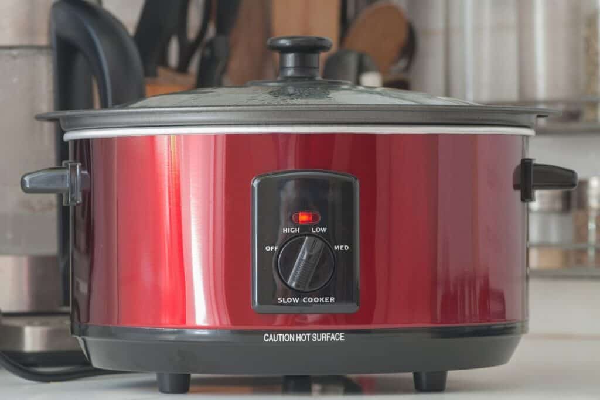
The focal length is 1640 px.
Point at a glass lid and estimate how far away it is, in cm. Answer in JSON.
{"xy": [297, 101], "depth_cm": 120.5}
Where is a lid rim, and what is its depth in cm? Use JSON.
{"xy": [295, 115], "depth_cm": 118.7}
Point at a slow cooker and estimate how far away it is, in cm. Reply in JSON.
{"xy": [299, 229], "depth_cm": 119.3}
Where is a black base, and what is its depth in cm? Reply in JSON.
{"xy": [299, 354], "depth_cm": 119.0}
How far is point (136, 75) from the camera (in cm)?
137.4
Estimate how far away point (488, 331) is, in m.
1.228
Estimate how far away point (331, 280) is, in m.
1.190
